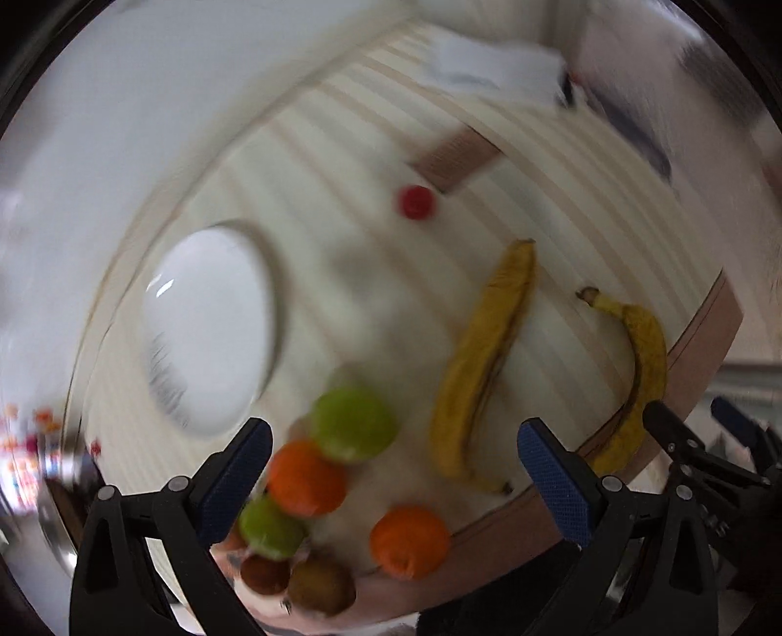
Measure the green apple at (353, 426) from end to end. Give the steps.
True span ≈ 5.1 cm
Endpoints: (329, 391), (373, 456)
Span in the image = √((373 − 329)² + (456 − 391)²) = 78 px
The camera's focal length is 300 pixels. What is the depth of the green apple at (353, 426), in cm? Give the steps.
Depth = focal length × true span ÷ span in the image = 300 × 5.1 ÷ 78 = 19.6 cm
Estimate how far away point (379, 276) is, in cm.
21.8
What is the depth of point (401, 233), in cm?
21.8
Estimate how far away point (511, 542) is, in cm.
17.8
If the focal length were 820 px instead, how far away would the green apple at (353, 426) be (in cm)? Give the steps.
Depth = focal length × true span ÷ span in the image = 820 × 5.1 ÷ 78 = 53.6 cm
